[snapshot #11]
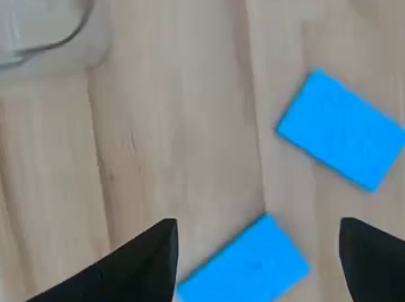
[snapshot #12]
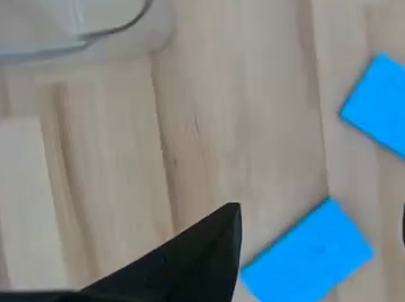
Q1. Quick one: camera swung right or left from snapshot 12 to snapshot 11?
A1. right

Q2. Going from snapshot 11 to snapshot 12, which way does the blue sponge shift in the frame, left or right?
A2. right

